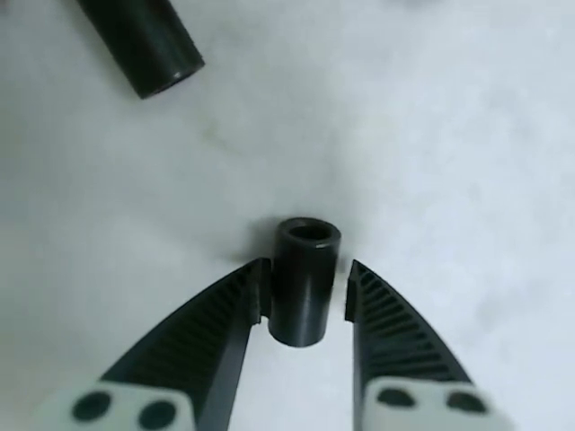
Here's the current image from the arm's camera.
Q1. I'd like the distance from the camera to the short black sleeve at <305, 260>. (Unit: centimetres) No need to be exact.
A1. 12

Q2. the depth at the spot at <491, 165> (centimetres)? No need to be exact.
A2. 13

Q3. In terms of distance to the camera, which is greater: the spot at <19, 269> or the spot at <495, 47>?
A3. spot at <19, 269>

